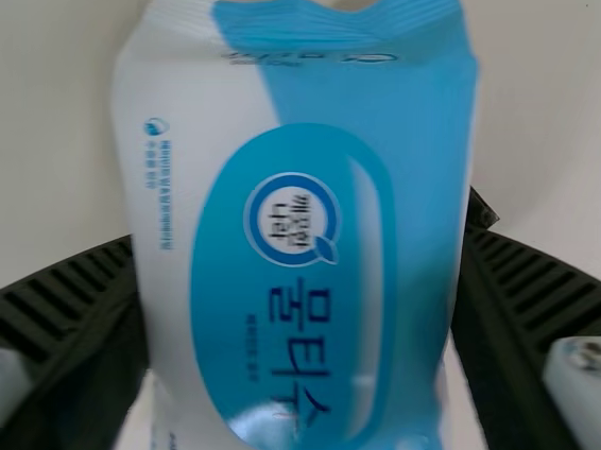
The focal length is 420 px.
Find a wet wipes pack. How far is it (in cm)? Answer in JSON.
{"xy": [293, 132], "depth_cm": 8.1}
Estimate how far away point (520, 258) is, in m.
0.097
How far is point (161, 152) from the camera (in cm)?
8.4
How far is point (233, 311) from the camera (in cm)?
8.7
